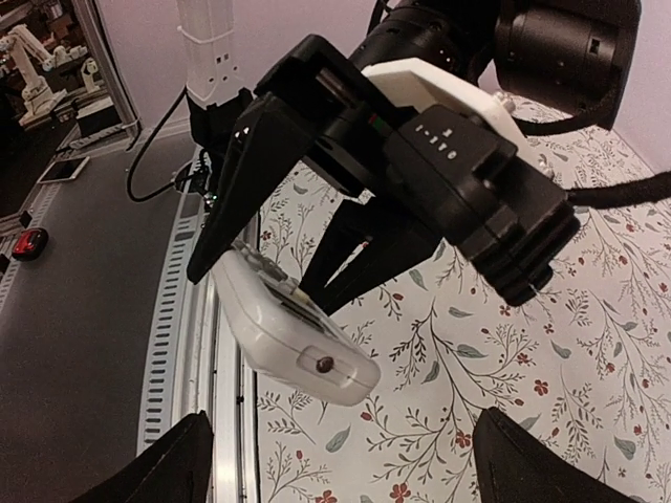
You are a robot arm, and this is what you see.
point (134,420) depth from viewpoint: 30.4 cm.
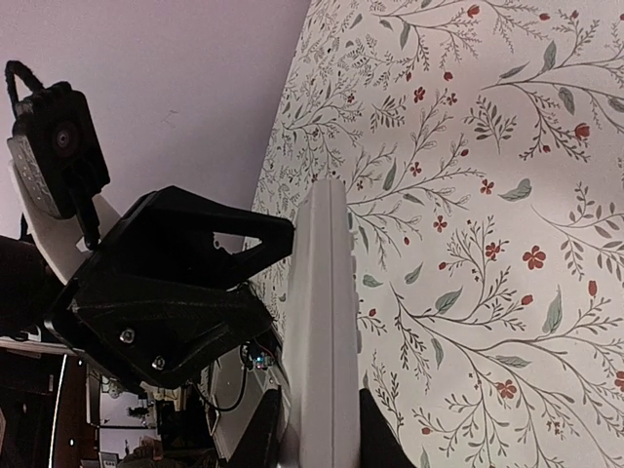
point (73,396) depth from viewpoint: 343.4 cm.
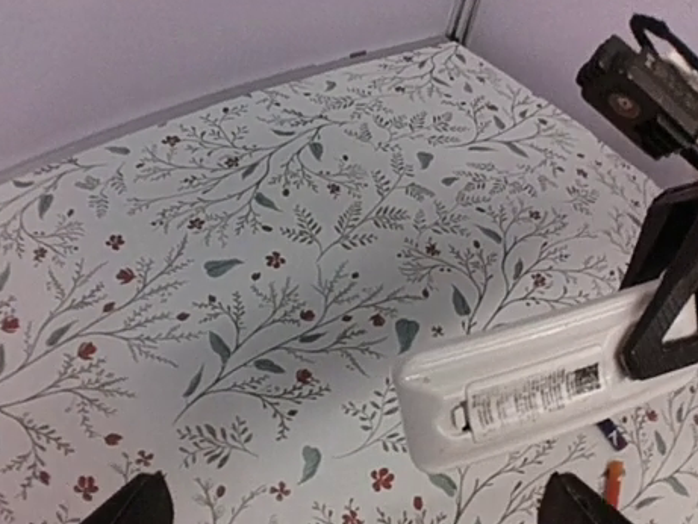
point (461,124) depth from viewpoint: 60.8 cm.
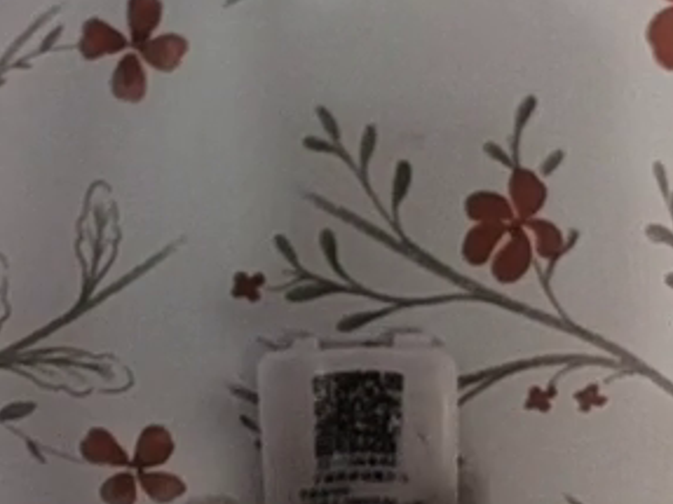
point (646,116) depth from viewpoint: 9.0 cm.
